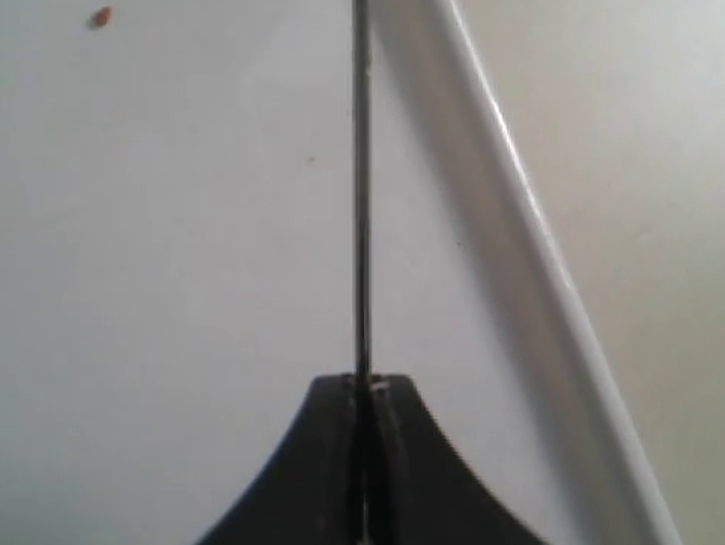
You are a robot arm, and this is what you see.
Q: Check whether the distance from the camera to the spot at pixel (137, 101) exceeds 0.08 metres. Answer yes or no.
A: Yes.
